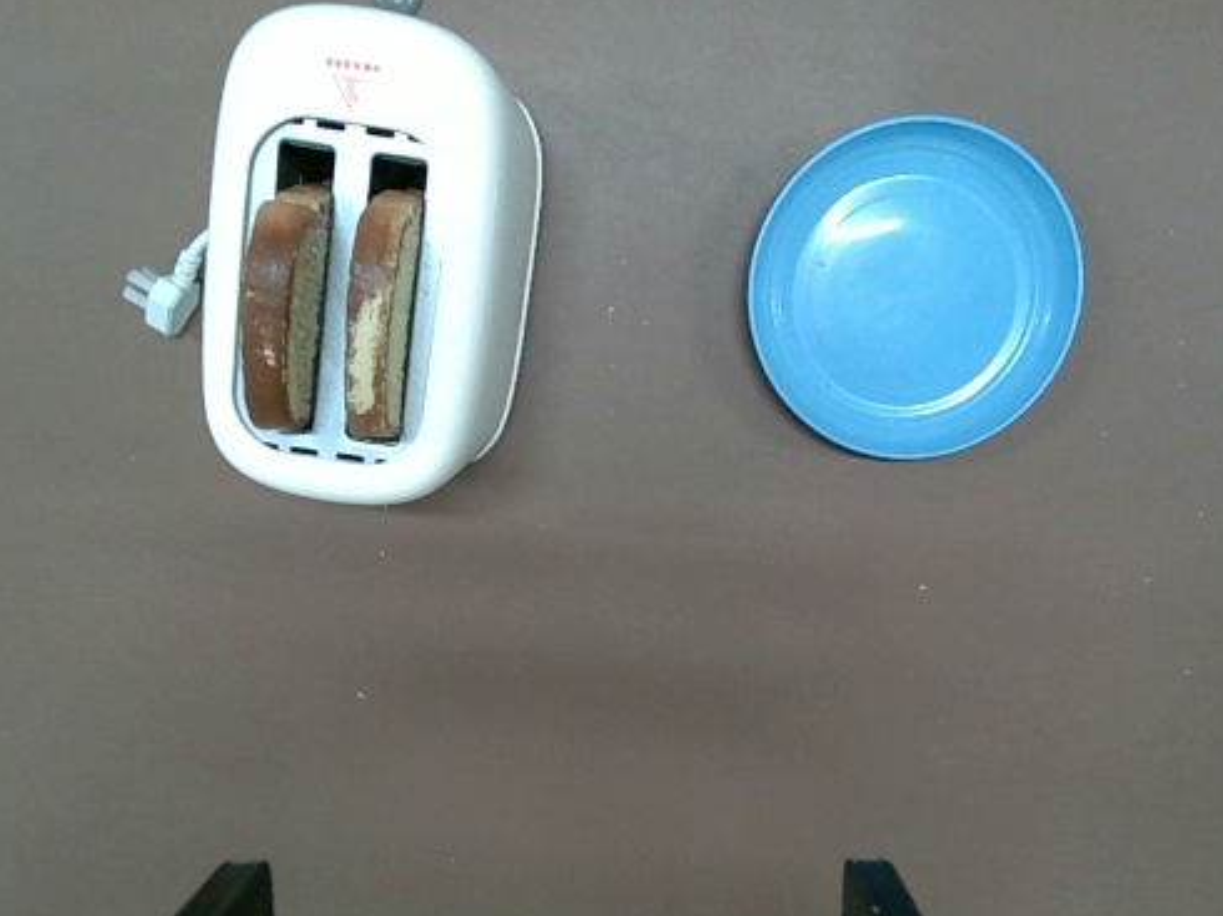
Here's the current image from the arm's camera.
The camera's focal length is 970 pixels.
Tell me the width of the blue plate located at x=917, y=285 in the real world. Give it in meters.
0.20 meters
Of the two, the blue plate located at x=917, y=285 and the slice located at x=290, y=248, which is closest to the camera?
The slice
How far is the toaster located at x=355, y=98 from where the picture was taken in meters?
0.42 meters
